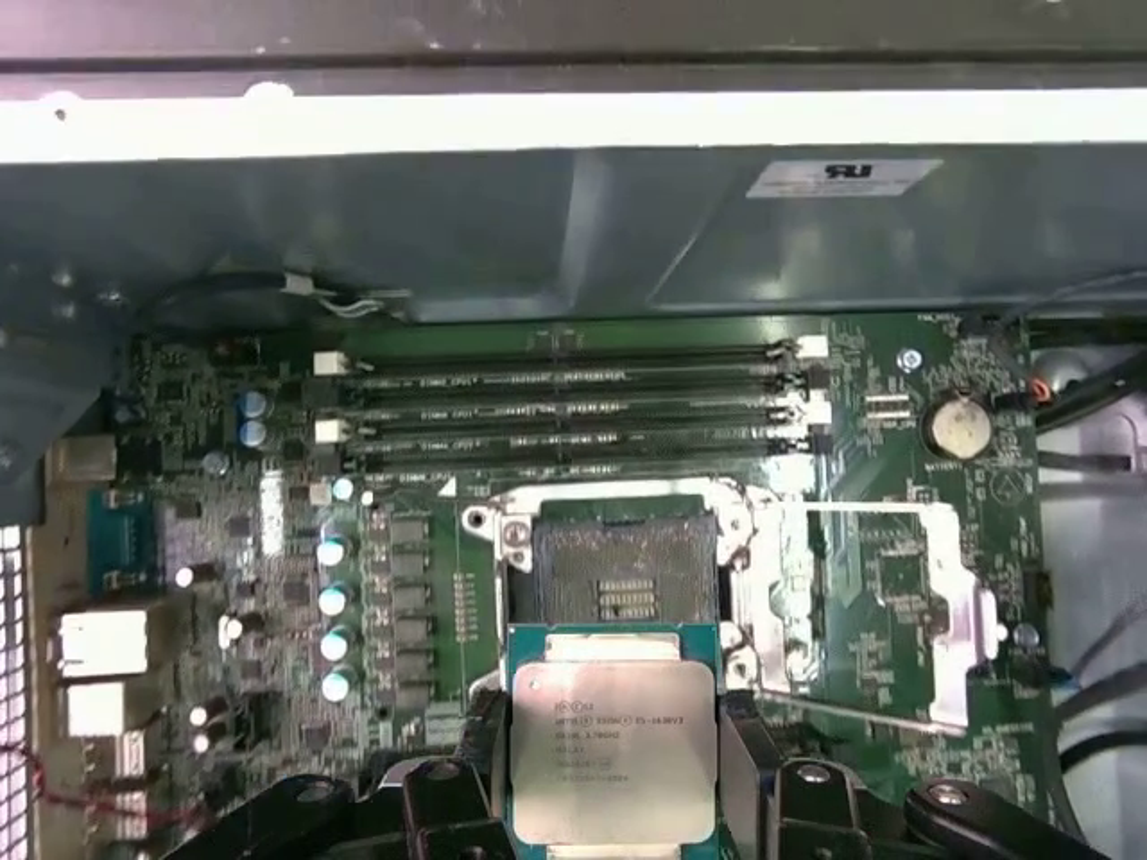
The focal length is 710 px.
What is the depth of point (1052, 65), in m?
0.086
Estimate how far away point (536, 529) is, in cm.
22.6
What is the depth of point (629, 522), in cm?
23.0
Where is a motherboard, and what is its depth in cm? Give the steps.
Location: (348, 502)
Opposite edges: (90, 561), (1040, 565)
Size in pixels = √((1040 - 90)² + (565 - 561)²) = 950 px
True size ≈ 30.5 cm
Depth = focal length · true size / size in pixels = 710 · 30.5 / 950 = 22.8 cm
